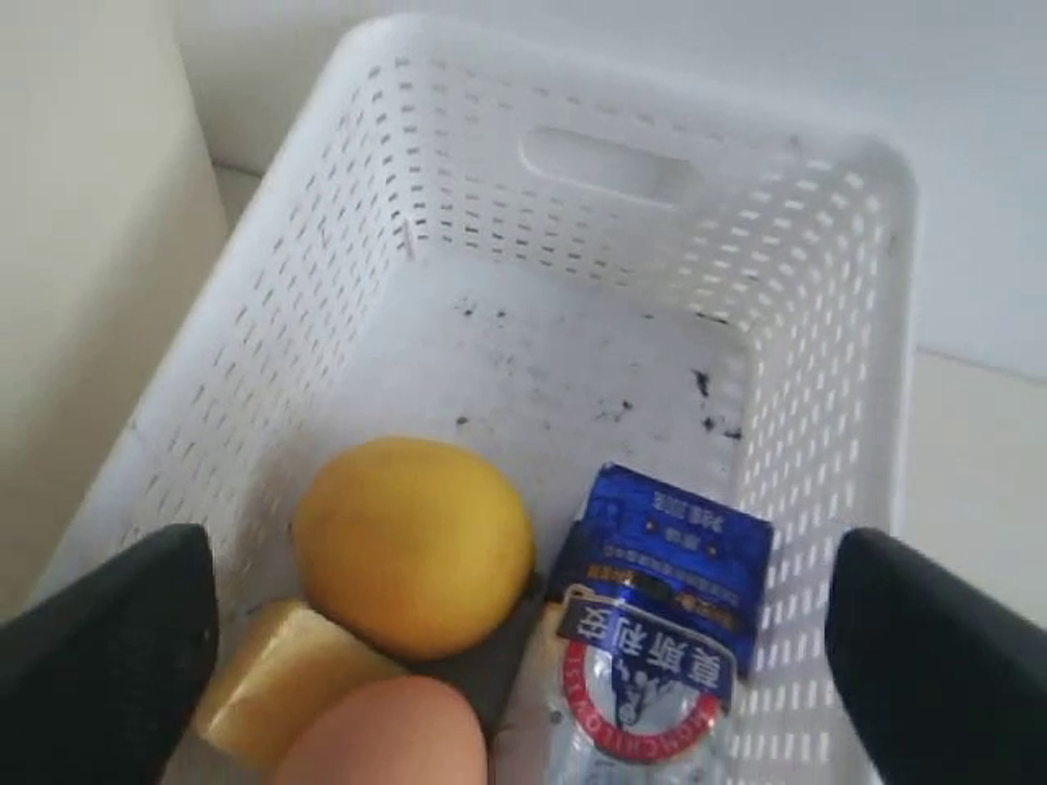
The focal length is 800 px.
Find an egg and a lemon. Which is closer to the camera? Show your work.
Egg: at (385, 738), depth ≈ 15.9 cm
Lemon: at (413, 545), depth ≈ 18.4 cm
Comparison: 15.9 < 18.4
Closer: egg
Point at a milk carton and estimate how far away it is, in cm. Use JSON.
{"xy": [647, 656], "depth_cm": 17.9}
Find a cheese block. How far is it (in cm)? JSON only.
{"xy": [270, 671], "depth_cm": 17.5}
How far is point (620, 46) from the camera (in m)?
0.201
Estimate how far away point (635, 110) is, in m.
0.210
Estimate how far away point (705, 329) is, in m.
0.271
